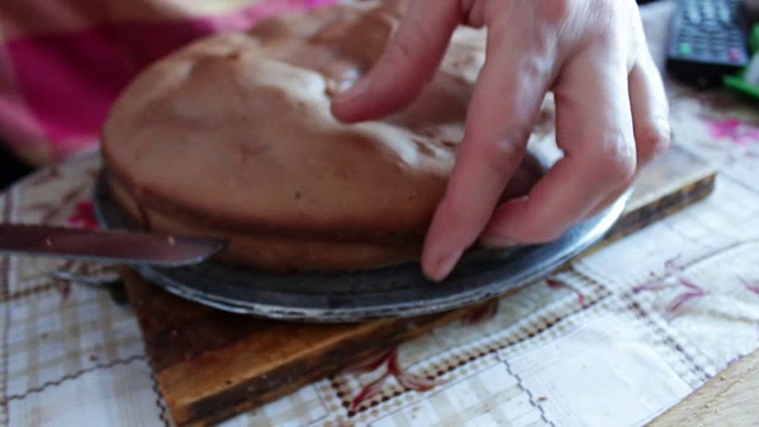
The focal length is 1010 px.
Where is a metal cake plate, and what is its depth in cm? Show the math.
Location: (369, 282)
Edges: (146, 278), (611, 225)
Span in the image = √((611 − 146)² + (278 − 225)²) = 468 px
Actual span ≈ 22.0 cm
Distance = focal length × actual span / span in the image = 1010 × 22.0 / 468 = 47.5 cm
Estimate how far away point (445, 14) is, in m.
0.480
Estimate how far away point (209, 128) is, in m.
0.493
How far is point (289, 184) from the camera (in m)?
0.468
